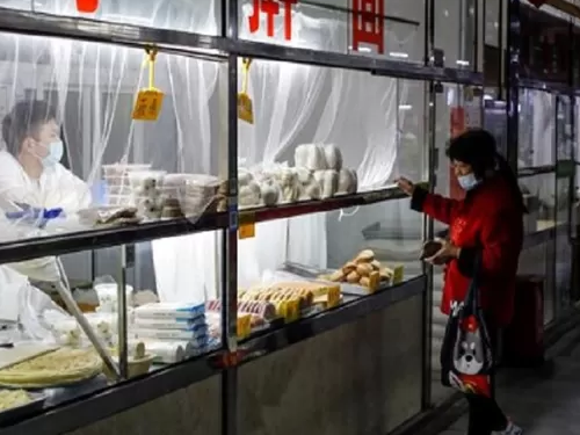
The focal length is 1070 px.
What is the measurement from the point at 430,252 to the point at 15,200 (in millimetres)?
2610

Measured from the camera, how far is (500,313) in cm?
565

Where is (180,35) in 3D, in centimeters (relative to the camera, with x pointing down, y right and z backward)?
(-68, -41, -395)

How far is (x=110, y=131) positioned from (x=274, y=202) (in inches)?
36.3

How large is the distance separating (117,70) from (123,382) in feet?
4.01

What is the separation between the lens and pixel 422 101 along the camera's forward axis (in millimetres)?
6498

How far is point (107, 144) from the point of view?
4253mm

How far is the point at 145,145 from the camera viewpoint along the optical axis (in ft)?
14.6

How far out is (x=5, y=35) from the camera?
11.8ft

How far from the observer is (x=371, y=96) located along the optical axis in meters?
6.39

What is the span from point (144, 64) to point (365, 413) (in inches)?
99.7

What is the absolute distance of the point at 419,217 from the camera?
6.71 m

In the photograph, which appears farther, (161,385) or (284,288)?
(284,288)

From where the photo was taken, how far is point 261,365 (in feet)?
15.3

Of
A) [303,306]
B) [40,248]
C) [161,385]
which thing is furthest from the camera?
[303,306]

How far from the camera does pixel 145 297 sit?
459 centimetres

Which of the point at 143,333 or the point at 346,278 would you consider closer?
the point at 143,333

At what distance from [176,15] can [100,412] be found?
1.72 m

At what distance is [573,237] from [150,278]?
6664mm

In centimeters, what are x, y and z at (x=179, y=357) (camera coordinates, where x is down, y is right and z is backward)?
(54, -43, -412)

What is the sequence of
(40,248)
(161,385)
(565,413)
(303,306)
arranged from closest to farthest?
(40,248) < (161,385) < (303,306) < (565,413)

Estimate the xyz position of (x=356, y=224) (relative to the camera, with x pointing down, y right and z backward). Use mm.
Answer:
(41, 402, -6462)

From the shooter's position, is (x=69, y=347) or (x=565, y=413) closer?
(x=69, y=347)
